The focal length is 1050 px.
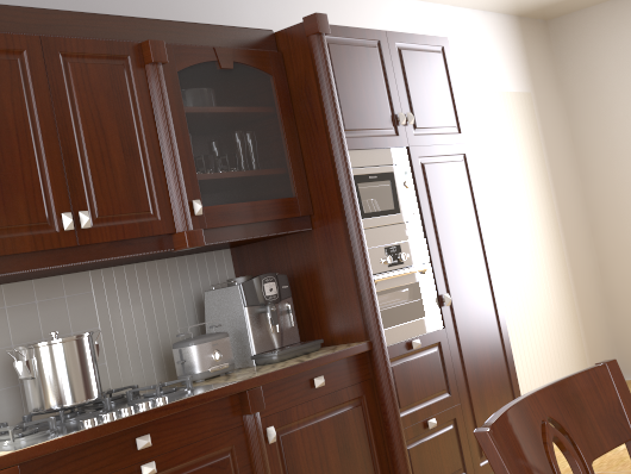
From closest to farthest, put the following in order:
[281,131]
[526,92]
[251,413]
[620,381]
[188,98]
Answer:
[620,381] → [251,413] → [188,98] → [281,131] → [526,92]

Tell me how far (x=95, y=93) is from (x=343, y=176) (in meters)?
1.00

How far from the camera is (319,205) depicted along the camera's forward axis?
156 inches

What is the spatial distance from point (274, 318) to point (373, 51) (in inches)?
47.6

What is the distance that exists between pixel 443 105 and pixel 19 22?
2063 mm

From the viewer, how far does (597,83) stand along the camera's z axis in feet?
22.3

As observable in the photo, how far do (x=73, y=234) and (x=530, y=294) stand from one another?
3.60 meters

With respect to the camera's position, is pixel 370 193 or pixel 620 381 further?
pixel 370 193

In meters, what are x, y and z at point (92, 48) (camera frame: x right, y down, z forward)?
(-0.69, -0.58, 3.29)

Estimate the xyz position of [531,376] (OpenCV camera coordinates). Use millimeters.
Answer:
(1232, 797, 5959)

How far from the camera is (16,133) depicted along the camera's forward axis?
3022mm

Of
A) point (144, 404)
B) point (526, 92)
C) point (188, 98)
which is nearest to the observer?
point (144, 404)

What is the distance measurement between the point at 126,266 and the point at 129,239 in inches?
22.5

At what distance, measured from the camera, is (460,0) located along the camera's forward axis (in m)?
5.90

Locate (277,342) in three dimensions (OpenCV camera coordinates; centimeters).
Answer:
(-13, 38, 384)

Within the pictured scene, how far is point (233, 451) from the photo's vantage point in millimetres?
3302

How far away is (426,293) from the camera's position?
4267 mm

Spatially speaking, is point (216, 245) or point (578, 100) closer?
point (216, 245)

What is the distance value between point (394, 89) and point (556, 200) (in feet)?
8.53

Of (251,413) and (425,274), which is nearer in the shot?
(251,413)

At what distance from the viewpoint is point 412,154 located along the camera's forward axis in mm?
4351

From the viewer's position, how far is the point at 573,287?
657cm

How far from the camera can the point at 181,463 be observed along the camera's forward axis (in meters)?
3.13
